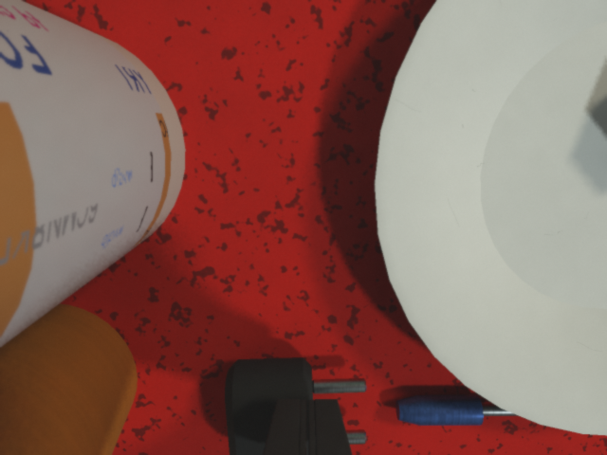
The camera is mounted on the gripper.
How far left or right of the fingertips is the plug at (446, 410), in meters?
It comes to 0.045 meters to the right.

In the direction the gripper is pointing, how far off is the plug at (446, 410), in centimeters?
The plug at (446, 410) is 2.0 centimeters ahead.

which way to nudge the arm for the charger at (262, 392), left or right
I'd say left.

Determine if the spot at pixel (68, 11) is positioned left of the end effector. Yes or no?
yes

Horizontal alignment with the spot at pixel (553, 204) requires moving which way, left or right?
Right, that's it.

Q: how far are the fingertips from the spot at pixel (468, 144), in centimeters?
9.4 centimeters from the fingertips.

